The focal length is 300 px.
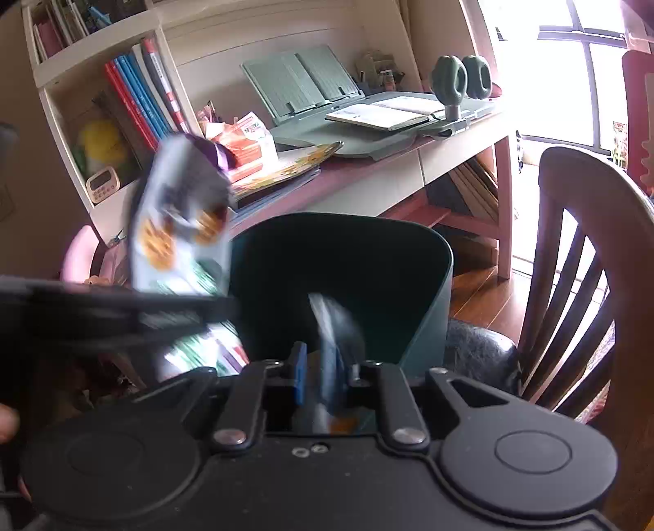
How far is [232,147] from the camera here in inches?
16.72

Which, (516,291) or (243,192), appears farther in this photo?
(516,291)

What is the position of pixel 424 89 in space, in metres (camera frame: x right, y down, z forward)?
(0.389, -0.706, 0.935)

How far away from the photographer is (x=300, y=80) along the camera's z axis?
2.409ft

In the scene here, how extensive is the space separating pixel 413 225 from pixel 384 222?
0.106ft

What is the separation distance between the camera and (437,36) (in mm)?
786

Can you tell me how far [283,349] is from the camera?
388mm

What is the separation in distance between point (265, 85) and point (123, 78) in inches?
15.21

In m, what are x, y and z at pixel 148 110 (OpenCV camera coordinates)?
(-0.364, -0.353, 0.495)

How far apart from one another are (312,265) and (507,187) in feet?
3.107

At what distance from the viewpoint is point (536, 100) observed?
5.482 ft

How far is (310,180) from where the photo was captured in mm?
406

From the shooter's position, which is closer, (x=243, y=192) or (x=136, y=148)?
(x=243, y=192)

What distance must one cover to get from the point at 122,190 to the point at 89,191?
87 millimetres

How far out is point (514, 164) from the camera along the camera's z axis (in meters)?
0.882

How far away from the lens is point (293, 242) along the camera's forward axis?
33.8 centimetres

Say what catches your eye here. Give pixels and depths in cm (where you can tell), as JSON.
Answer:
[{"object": "dark bin", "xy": [433, 262], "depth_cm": 23.5}, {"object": "blurred scrap", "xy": [333, 327]}]

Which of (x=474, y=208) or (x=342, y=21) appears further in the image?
(x=474, y=208)
